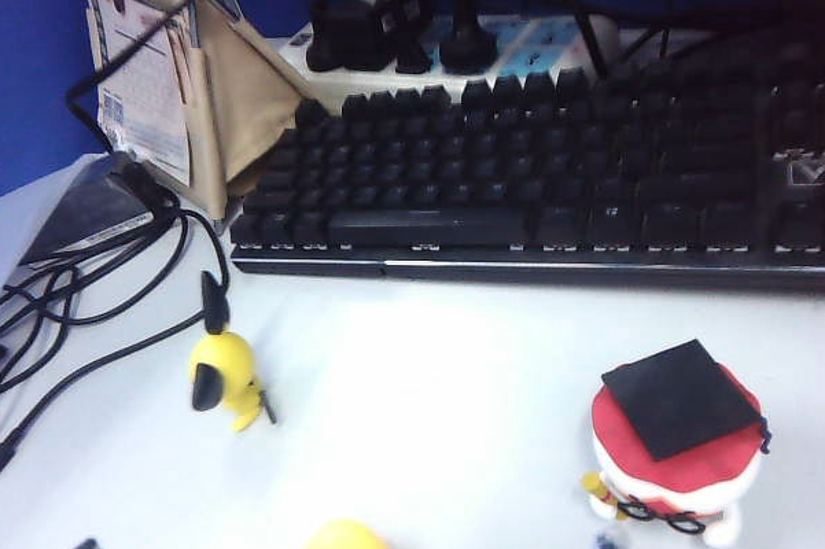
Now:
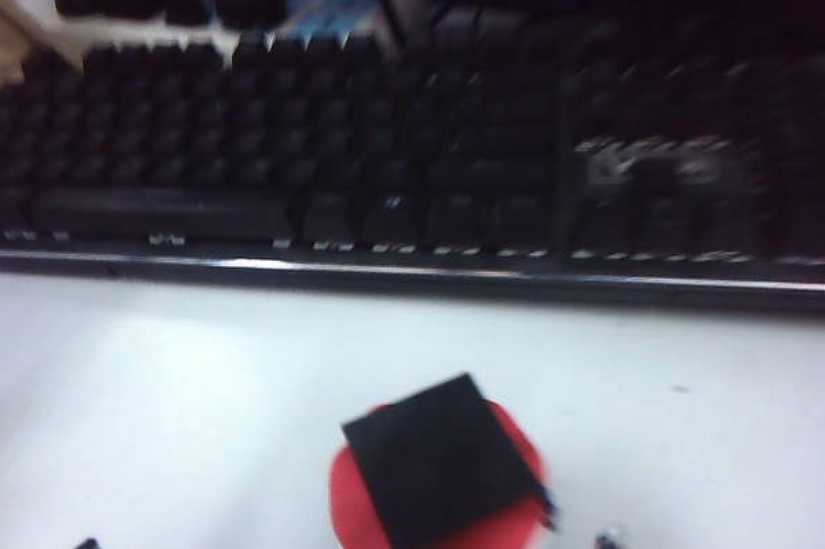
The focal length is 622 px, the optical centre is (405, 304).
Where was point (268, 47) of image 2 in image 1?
[491, 87]
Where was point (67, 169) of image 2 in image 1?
[348, 196]
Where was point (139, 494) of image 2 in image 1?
[427, 431]
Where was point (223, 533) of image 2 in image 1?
[493, 459]
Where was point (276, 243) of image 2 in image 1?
[512, 247]
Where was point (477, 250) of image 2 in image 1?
[685, 248]
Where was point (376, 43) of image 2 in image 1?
[584, 78]
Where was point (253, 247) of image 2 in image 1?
[494, 251]
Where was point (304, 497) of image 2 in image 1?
[551, 437]
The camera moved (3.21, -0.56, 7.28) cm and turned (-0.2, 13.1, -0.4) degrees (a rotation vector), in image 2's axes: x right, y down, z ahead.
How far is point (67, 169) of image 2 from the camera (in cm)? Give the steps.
Same point in image 1: (348, 196)
Lens distortion: small
Corrected for the turn = (348, 196) rotated by (0.2, -13.1, 0.4) degrees = (200, 187)
Shift in x = 200 - 67 = 133 px
Pixels from centre = 200 - 405 = -205 px
Depth = (focal length * move right - pixels from centre * move ahead) / shift = (622 * 3.21 - (-205) * 7.28) / 133 = (1996.62 - (-1492.4)) / 133 = 3489.02 / 133 = 26.2 cm
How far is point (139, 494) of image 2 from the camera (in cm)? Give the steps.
Same point in image 1: (427, 431)
Lens distortion: small
Corrected for the turn = (427, 431) rotated by (0.2, -13.1, 0.4) degrees = (282, 431)
Shift in x = 282 - 139 = 143 px
Pixels from centre = 282 - 405 = -123 px
Depth = (focal length * move right - pixels from centre * move ahead) / shift = (622 * 3.21 - (-123) * 7.28) / 143 = (1996.62 - (-895.44)) / 143 = 2892.06 / 143 = 20.2 cm
